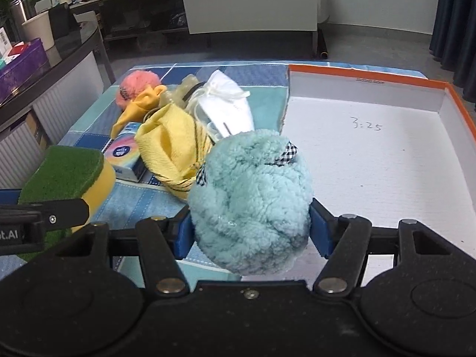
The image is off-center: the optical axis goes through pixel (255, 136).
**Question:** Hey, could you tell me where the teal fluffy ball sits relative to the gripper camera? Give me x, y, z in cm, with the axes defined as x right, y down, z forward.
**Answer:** (-0.1, 2.3, 10.5)

